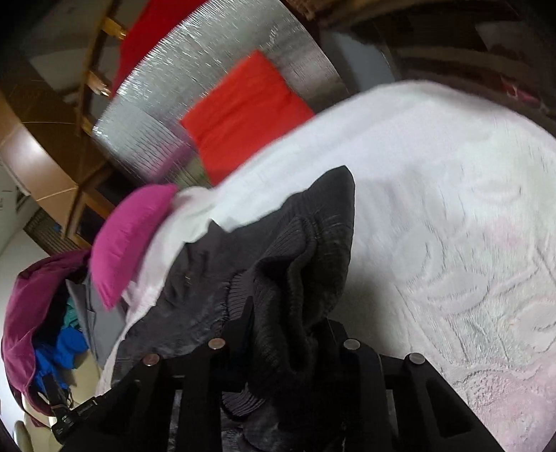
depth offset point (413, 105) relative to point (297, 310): 7 inches.
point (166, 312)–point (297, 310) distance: 12 inches.
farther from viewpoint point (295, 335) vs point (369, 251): Point (369, 251).
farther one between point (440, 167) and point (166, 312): Point (166, 312).
